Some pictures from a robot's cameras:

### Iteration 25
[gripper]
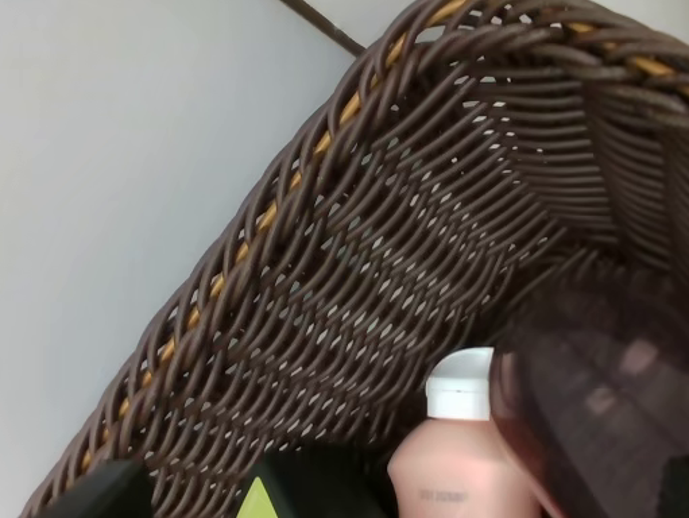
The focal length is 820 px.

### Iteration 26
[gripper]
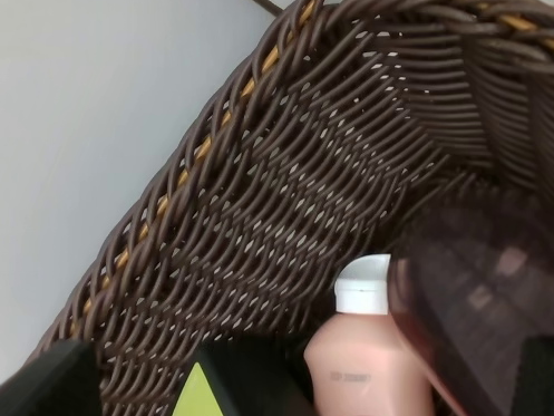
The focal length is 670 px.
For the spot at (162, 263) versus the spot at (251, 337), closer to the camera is the spot at (162, 263).
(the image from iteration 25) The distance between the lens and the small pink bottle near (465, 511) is twenty-two centimetres.
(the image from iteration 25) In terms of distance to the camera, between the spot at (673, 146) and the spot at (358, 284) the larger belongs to the spot at (358, 284).
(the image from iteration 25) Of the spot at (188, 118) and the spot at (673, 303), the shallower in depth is the spot at (673, 303).
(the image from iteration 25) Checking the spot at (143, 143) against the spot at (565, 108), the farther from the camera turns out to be the spot at (143, 143).
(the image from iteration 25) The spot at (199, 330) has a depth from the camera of twenty-two centimetres.
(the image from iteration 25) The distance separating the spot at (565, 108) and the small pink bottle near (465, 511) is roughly eleven centimetres.
